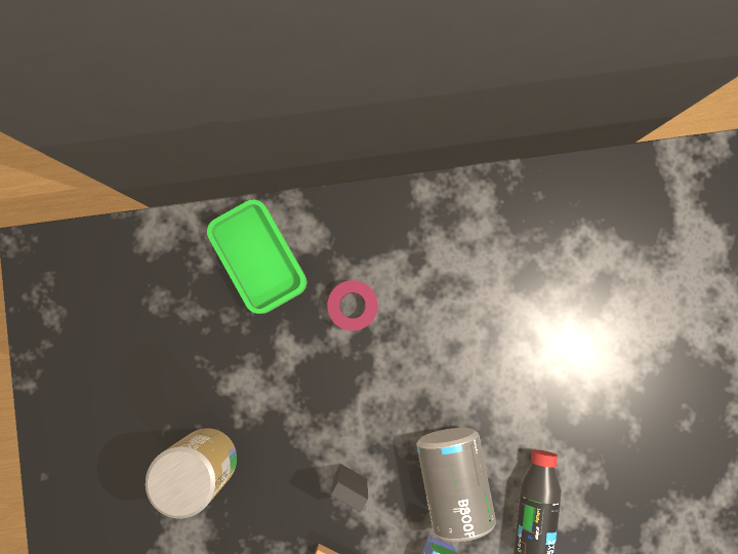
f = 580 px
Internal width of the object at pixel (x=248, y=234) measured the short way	2.7 in
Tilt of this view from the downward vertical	4 degrees
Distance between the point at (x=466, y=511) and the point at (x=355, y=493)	4.9 in
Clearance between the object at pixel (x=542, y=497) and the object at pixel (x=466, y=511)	1.2 in
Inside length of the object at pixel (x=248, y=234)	4.7 in
